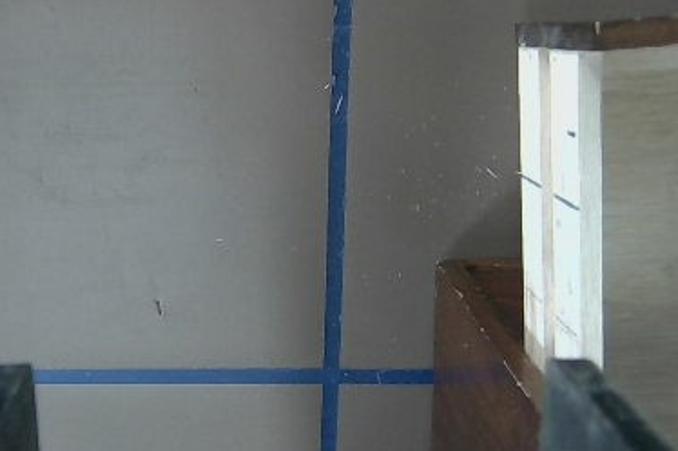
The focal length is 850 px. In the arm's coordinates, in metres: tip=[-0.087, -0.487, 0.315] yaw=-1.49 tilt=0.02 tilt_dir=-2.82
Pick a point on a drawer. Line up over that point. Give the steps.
Drawer: at (649, 241)
Where the gripper would land: (259, 106)
Gap right in the picture: about 0.156 m
Gap up in the picture: about -0.039 m
Picture right, in the arm's axes = (cos(yaw), sin(yaw)) = (cos(-1.49), sin(-1.49)) = (0.081, -0.997)
Picture up, in the arm's axes = (-sin(yaw), cos(yaw)) = (0.997, 0.081)
Move = gap right * picture right + gap up * picture up = 0.156 * (0.081, -0.997) + (-0.039) * (0.997, 0.081) = (-0.026, -0.159) m
Target = tip + move = (-0.087, -0.487) + (-0.026, -0.159) = (-0.113, -0.646) m
Distance to move = sqrt((-0.026)^2 + (-0.159)^2) = 0.161 m
Lined up before the move (within 0.02 m)? 0.161 >= 0.02, so no
